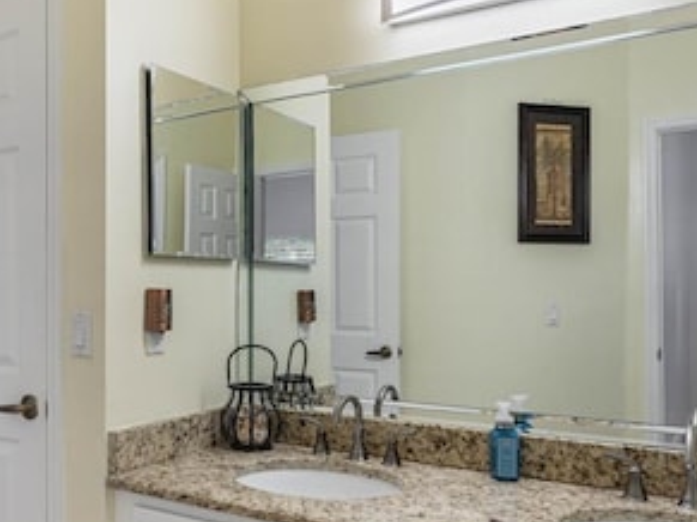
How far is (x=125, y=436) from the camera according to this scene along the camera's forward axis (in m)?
1.80

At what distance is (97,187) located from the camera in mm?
1827

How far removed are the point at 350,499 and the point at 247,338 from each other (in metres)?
0.70

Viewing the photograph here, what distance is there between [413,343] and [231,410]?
55 centimetres

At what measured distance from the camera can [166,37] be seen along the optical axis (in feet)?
6.68

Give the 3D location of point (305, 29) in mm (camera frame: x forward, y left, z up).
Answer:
(2266, 140, 683)

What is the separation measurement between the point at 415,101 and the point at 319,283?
58 centimetres

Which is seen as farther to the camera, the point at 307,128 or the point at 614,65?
the point at 307,128

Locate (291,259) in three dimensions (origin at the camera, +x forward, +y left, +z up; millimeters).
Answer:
(2259, 183, 1)

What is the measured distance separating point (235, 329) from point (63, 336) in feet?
1.87

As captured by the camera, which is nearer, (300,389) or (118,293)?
(118,293)

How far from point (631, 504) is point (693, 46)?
101cm

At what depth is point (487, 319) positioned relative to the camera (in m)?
2.00

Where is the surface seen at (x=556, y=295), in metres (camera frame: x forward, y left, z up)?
(1.94, -0.50, -0.09)

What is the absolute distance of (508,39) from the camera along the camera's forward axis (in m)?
1.98

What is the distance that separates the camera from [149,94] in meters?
1.95

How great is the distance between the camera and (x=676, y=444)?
5.79ft

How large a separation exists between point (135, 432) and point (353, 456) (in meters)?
0.59

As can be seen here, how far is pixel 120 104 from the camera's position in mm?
1871

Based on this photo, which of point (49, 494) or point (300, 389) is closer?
point (49, 494)

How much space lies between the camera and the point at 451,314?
6.72 ft
